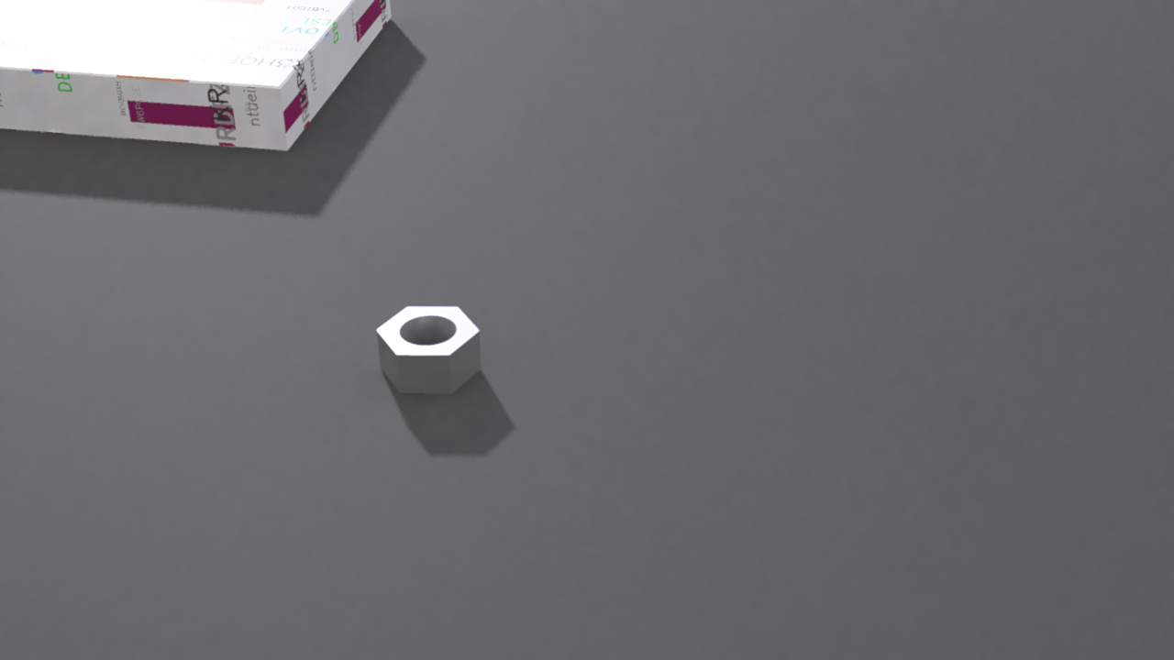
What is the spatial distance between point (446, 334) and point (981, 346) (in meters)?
0.159

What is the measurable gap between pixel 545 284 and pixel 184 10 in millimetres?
227

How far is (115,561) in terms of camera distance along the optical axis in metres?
0.414

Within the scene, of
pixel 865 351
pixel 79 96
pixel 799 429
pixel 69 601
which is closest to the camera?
pixel 69 601

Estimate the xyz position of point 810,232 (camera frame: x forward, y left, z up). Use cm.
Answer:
(55.3, -7.5, 3.3)

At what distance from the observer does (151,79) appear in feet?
1.979

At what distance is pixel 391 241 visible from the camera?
55.1cm

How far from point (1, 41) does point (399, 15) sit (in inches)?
6.68

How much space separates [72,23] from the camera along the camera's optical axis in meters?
0.648

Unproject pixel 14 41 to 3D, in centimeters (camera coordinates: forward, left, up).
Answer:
(63.3, 21.9, 11.0)

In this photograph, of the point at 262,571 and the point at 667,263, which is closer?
the point at 262,571

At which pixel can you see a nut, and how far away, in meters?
(429, 350), 0.469 meters

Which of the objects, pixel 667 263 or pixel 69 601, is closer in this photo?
pixel 69 601

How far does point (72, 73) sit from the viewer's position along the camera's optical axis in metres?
0.608

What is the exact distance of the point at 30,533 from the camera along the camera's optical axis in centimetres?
42.4

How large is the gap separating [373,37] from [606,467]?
0.313 metres

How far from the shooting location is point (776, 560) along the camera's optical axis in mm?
412

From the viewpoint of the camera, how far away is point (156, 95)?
60.6 centimetres
